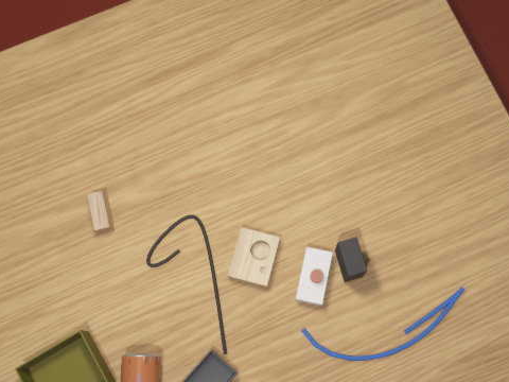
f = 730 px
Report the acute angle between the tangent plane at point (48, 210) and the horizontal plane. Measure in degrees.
0

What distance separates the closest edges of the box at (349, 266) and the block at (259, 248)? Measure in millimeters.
82

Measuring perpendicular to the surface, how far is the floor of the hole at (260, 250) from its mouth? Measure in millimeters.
18

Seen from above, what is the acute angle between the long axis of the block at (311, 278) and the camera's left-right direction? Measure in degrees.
77

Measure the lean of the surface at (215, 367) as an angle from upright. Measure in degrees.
90

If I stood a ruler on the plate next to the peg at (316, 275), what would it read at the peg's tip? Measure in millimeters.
9

